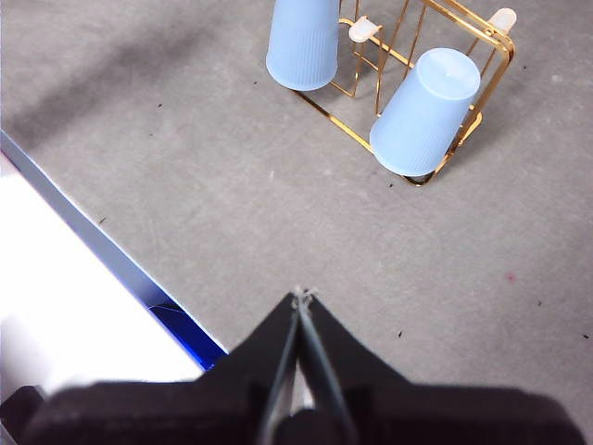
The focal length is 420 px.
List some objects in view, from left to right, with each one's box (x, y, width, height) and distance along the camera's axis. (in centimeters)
- light blue plastic cup: [266, 0, 73, 91]; 41.8 cm
- gold wire rack: [295, 0, 220, 186]; 33.7 cm
- light blue plastic cup: [370, 48, 110, 129]; 36.6 cm

